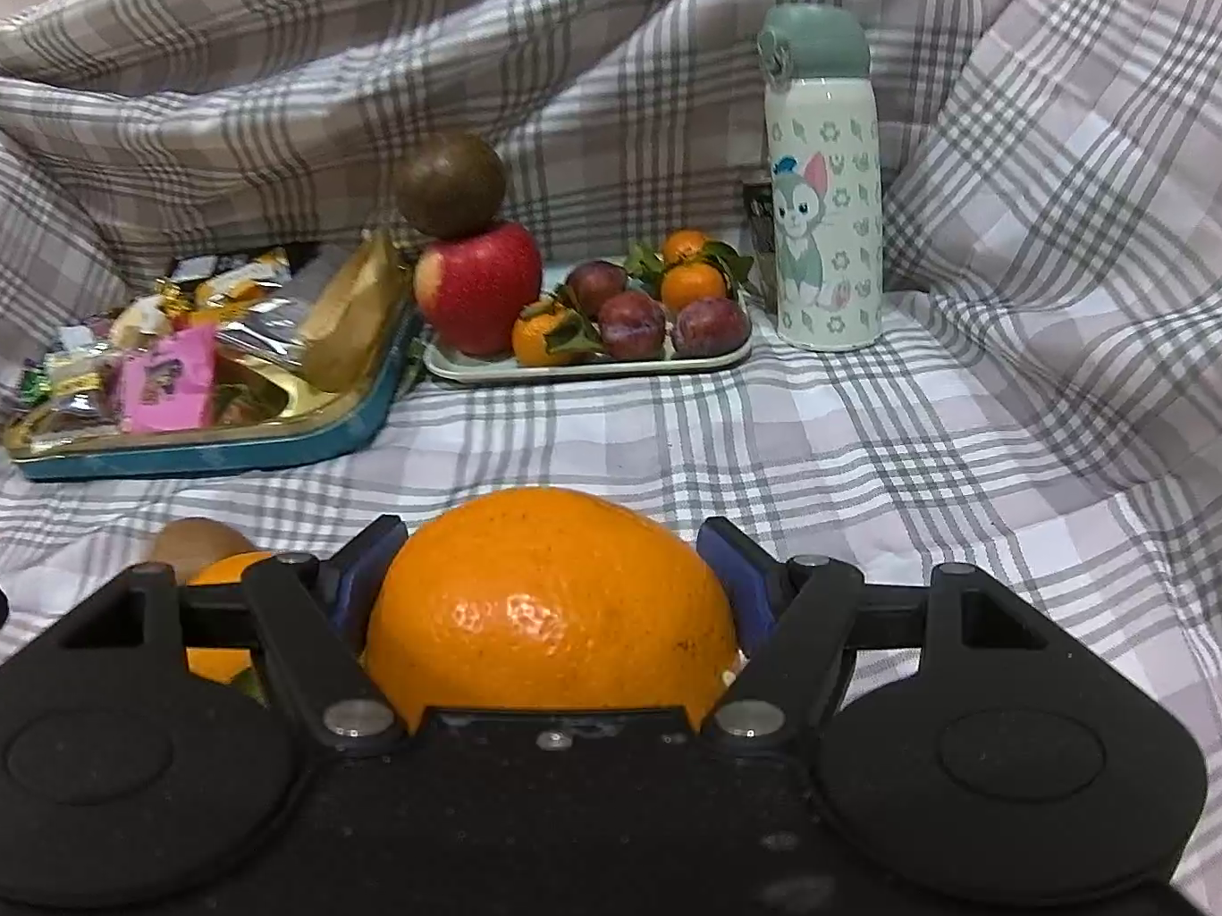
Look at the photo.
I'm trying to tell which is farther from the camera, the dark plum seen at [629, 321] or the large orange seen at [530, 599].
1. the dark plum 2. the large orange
1
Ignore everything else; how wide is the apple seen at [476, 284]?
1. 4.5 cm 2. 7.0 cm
2
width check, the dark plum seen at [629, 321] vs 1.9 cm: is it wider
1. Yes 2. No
1
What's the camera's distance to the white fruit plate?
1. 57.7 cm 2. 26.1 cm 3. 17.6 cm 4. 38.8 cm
4
